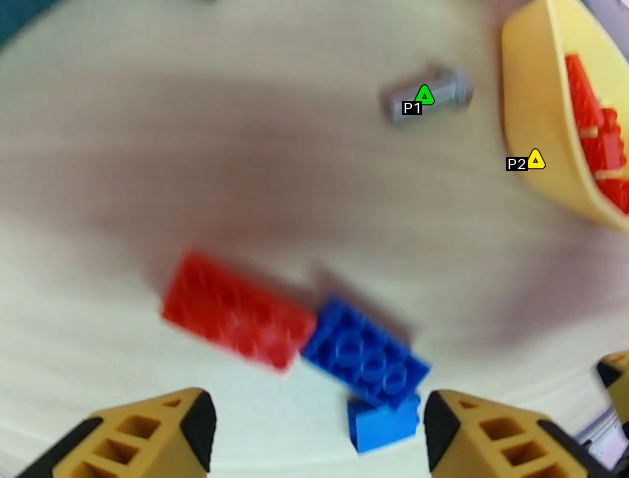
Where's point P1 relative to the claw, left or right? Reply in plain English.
I'm going with right.

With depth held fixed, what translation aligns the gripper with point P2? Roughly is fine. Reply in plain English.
I'd say 0.13 meters to the right and 0.06 meters up.

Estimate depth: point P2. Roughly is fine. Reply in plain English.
I'd estimate 0.16 meters.

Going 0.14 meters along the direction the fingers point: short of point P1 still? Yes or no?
no

